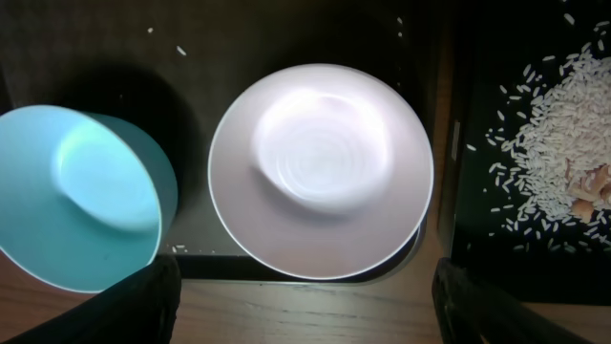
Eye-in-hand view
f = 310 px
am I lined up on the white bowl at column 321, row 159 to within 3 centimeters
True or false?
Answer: true
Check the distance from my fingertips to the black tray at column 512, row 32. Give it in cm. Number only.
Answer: 18.7
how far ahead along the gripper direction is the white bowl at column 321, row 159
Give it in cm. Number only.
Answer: 12.0
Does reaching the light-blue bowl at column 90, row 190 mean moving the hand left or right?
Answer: left
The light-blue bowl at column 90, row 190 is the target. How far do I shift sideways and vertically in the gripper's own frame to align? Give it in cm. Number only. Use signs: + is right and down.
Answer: [-15.9, 3.8]
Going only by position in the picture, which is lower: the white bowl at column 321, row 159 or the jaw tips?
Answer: the jaw tips
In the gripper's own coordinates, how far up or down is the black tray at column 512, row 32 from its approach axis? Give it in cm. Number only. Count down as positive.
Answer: -7.0
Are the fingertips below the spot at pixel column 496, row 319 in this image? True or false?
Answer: false
